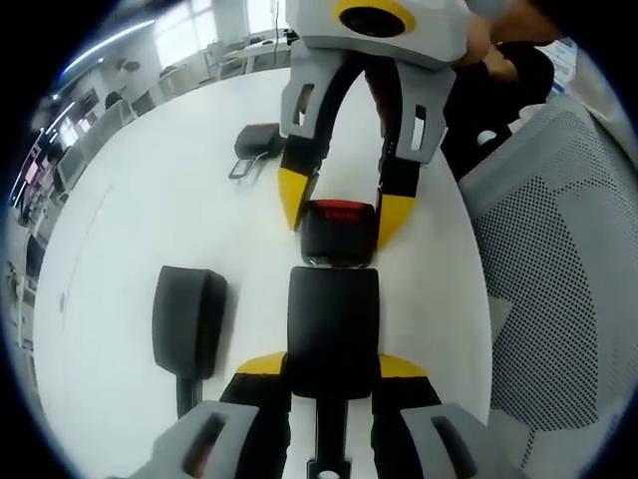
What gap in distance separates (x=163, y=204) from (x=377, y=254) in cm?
23.7

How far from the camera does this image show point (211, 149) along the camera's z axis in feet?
0.738

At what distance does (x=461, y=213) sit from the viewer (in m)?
0.176

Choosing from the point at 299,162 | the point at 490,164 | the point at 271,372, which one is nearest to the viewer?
the point at 271,372

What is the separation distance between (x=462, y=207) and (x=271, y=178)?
193mm

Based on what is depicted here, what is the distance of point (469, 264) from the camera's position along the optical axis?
15.2cm

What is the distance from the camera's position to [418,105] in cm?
9.0

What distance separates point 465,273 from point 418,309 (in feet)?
0.182

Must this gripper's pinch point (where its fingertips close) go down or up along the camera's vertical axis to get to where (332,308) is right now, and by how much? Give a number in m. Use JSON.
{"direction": "up", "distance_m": 0.031}

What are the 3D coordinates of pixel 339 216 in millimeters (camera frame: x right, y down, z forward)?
(7, -27, 140)

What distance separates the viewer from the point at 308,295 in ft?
0.358

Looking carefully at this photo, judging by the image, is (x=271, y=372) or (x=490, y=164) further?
(x=490, y=164)

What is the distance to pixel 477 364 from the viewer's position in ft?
0.382

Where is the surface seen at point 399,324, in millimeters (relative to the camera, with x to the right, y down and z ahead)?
(48, 47, 134)

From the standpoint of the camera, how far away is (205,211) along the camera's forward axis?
17.7 centimetres

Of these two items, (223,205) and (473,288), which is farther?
(223,205)

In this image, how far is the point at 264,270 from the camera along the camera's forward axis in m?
0.151

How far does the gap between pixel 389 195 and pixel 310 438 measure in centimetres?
16.5

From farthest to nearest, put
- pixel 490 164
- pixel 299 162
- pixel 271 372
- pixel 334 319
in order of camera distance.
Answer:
1. pixel 490 164
2. pixel 299 162
3. pixel 334 319
4. pixel 271 372

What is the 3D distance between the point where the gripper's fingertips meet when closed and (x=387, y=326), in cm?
4.2

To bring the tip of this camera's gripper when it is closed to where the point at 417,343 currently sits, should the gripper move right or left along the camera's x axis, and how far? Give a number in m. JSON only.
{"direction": "right", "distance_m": 0.057}

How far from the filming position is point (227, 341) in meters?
0.127

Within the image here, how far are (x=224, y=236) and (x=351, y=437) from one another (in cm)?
18.2

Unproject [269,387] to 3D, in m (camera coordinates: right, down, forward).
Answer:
(-0.024, 0.053, 0.072)

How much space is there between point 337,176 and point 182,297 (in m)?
0.167

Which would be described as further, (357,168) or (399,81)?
(357,168)

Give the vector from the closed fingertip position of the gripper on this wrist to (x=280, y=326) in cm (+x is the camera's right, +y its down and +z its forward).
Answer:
(-3.6, -1.1, 1.8)
